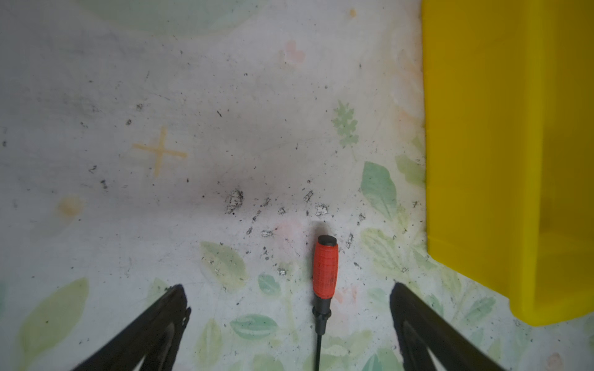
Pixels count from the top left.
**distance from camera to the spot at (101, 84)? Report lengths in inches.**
Looks like 5.3 in.

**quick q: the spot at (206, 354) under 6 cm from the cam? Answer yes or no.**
No

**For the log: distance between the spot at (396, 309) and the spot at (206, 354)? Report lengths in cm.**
About 14.5 cm.

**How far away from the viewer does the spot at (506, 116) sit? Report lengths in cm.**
Close to 12.6 cm.

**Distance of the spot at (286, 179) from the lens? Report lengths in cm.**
It's 16.4 cm away.

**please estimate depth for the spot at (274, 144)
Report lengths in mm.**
Estimated at 161 mm.

